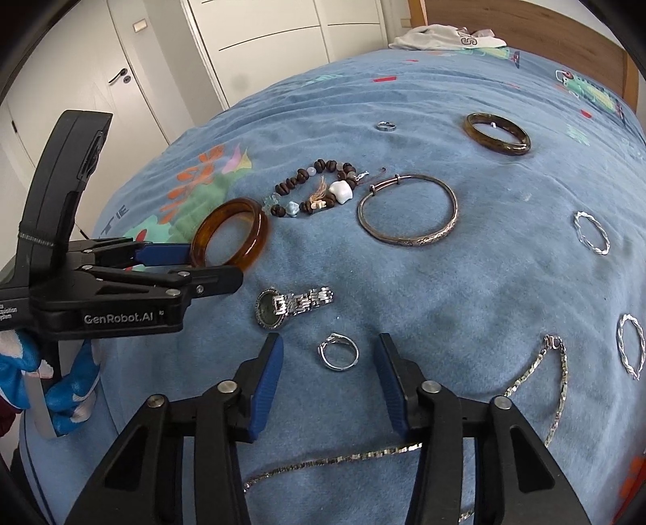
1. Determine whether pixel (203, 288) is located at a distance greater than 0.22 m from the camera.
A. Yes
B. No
B. No
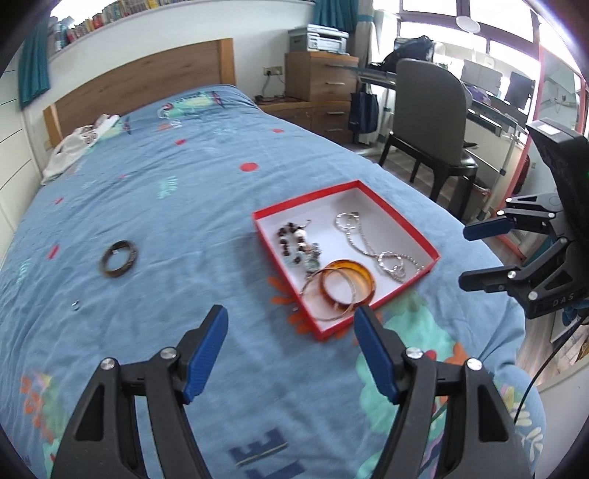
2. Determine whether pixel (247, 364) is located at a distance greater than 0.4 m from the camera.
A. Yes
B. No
B. No
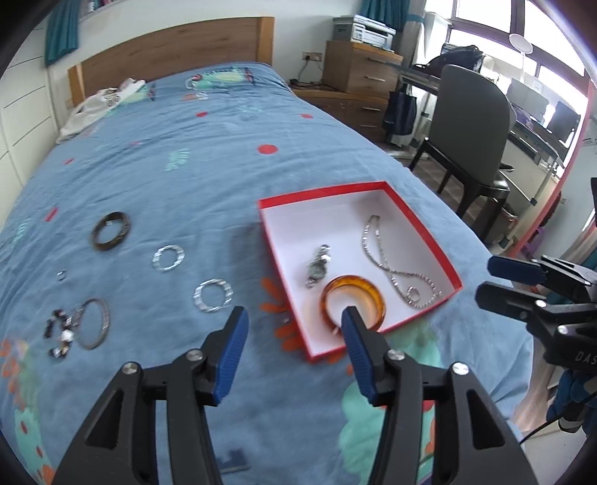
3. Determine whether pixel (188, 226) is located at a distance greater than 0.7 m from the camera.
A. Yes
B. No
B. No
